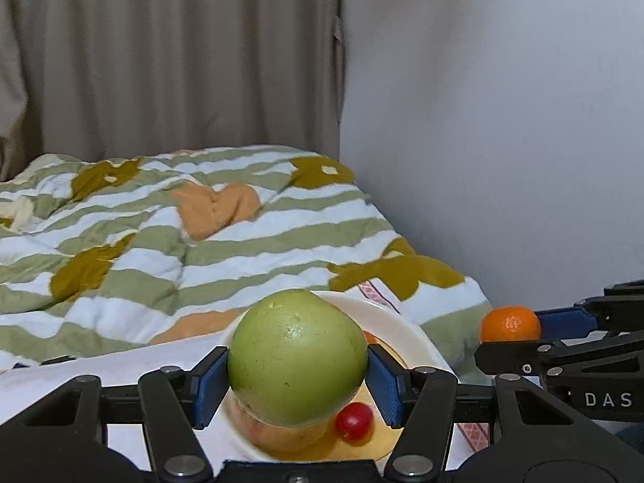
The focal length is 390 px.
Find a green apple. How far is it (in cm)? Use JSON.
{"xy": [297, 359], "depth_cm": 12.4}
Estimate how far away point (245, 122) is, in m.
1.384
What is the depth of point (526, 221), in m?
0.695
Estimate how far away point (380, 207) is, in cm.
122.2
